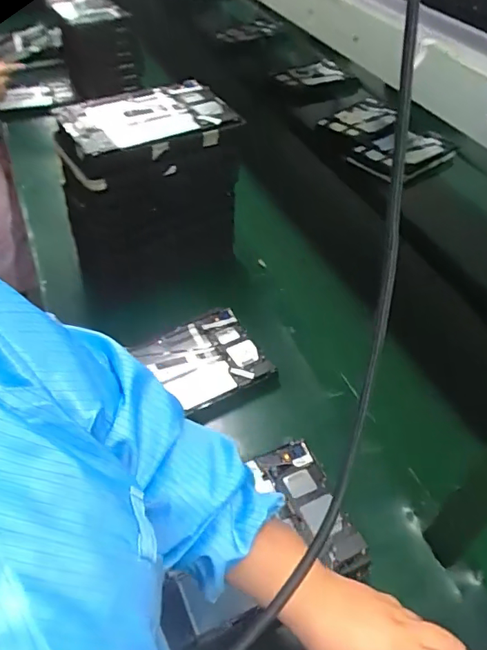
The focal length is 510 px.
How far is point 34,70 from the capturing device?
1304 mm

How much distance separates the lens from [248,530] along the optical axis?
363mm

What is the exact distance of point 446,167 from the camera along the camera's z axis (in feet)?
3.74

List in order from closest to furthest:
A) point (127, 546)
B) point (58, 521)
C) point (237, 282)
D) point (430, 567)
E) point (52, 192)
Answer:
point (58, 521) < point (127, 546) < point (430, 567) < point (237, 282) < point (52, 192)

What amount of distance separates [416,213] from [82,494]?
43.99 inches

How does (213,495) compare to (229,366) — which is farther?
(229,366)

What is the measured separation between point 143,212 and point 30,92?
73.8 centimetres

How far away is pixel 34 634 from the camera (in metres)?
0.19

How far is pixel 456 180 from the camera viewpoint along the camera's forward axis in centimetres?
111.5

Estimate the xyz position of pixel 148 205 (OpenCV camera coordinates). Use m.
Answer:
(-0.141, -0.177, 0.756)

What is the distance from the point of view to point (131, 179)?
2.281 feet

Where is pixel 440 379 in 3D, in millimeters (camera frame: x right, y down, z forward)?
(381, 106, 986)

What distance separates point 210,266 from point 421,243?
0.37 m

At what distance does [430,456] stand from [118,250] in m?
0.56

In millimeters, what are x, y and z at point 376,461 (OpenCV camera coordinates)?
(170, 176, 654)

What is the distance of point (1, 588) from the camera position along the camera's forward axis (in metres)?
0.19

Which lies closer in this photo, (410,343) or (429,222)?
(410,343)

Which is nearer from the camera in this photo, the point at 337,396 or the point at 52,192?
the point at 337,396

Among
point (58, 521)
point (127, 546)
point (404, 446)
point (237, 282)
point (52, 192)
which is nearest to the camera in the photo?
point (58, 521)

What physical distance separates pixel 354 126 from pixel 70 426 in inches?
45.29

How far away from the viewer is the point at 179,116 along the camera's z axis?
28.71 inches

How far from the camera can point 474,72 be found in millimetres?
426

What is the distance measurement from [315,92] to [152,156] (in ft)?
2.67
